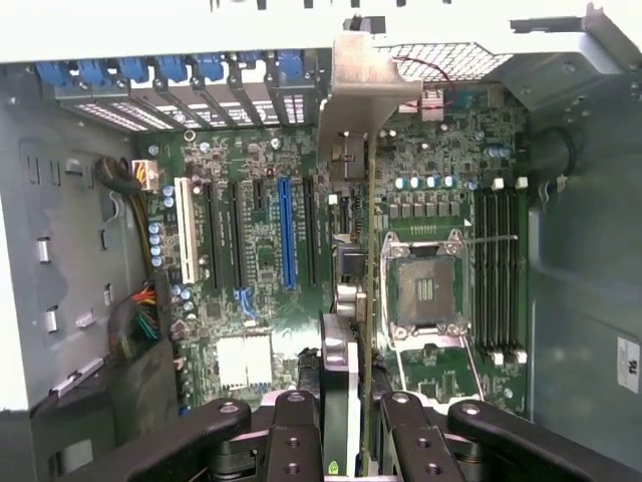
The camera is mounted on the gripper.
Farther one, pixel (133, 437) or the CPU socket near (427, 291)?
The CPU socket near (427, 291), by depth.
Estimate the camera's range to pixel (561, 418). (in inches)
Close to 12 inches.
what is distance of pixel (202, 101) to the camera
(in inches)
Its depth is about 10 inches.
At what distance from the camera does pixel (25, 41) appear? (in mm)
It's about 172 millimetres away.
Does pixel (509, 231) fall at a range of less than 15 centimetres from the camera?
No.
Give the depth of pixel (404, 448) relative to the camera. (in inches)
Close to 3 inches.
